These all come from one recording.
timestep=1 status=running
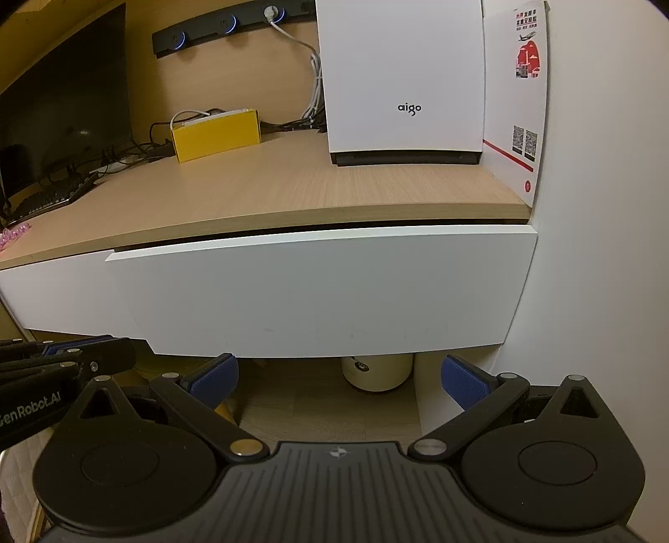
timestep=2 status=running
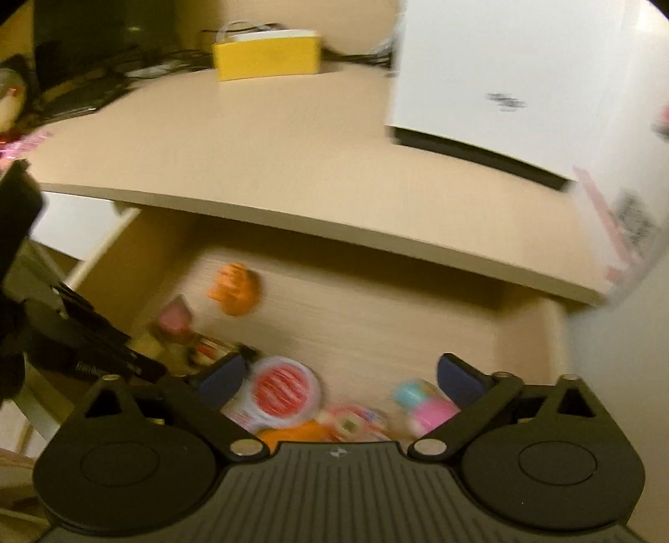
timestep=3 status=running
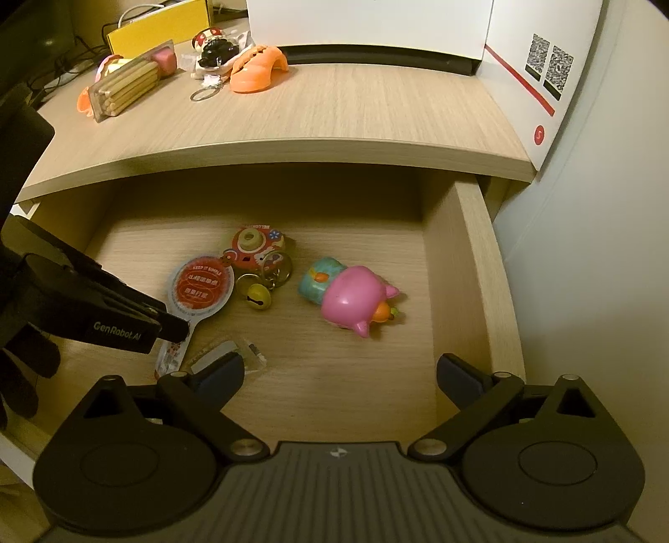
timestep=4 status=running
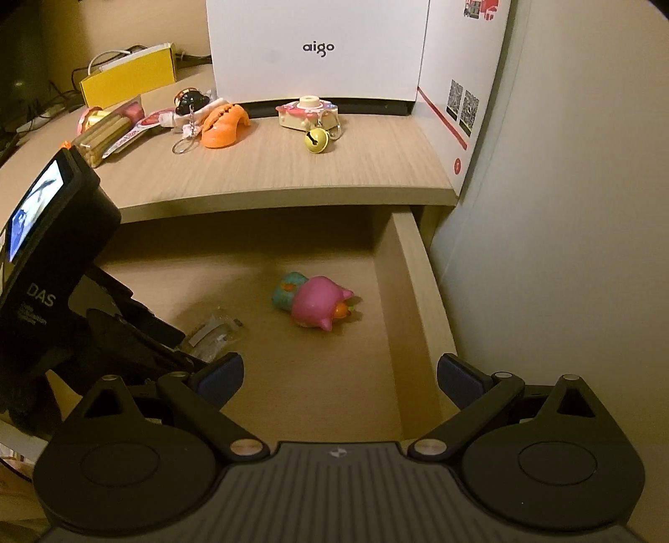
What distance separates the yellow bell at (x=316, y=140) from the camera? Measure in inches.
9 inches
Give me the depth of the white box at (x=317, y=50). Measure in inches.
9 inches
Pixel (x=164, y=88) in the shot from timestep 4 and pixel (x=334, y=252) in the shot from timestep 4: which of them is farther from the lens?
Pixel (x=164, y=88) in the shot from timestep 4
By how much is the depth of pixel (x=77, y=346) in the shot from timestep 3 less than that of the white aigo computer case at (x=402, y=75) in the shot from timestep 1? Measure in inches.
4 inches
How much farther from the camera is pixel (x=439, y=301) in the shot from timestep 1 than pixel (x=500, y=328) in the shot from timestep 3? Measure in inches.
8 inches
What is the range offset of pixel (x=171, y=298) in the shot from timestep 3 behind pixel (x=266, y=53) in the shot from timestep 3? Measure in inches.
2 inches
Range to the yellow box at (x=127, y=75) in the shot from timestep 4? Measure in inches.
15 inches
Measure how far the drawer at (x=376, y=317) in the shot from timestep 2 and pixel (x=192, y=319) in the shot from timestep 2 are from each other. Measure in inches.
7 inches
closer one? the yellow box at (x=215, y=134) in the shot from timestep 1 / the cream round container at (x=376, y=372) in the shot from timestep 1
The yellow box
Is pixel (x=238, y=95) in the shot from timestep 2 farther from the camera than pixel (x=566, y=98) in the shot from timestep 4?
Yes
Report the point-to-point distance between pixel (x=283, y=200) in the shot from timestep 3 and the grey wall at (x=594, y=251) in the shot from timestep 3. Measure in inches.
11 inches
